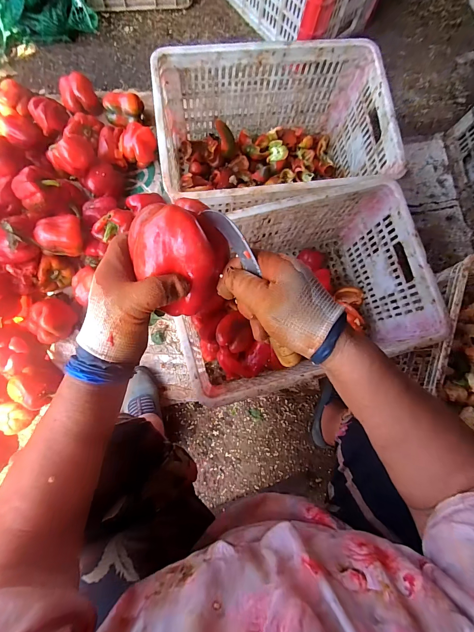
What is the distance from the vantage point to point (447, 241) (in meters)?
0.946

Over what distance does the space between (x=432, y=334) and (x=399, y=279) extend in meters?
0.147

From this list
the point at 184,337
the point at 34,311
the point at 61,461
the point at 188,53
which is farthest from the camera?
the point at 34,311

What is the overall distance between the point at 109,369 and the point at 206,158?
2.572ft

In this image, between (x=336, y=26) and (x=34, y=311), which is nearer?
(x=34, y=311)

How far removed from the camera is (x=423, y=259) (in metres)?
0.605

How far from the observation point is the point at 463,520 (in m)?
0.246

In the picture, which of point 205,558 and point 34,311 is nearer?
point 205,558

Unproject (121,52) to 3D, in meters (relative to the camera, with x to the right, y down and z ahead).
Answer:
(-0.366, -0.835, 0.968)

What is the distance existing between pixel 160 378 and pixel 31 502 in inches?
22.33

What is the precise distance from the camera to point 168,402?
81.5cm

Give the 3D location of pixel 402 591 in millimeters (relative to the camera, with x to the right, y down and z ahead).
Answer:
(122, 203, 224)

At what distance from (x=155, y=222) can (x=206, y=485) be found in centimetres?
73.2

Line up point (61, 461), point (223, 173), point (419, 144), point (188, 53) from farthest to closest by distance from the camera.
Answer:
point (419, 144)
point (223, 173)
point (188, 53)
point (61, 461)

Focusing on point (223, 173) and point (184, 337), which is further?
point (223, 173)

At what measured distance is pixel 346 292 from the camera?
86.0 cm

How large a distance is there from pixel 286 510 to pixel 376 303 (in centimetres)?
57.4

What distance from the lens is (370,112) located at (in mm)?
732

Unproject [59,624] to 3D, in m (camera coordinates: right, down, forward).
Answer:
(-0.122, 0.212, 0.210)

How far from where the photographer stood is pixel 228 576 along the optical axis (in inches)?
9.85

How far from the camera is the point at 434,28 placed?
1.060 m

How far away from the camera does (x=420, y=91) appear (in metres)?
1.022

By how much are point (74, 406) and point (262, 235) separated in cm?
55.9
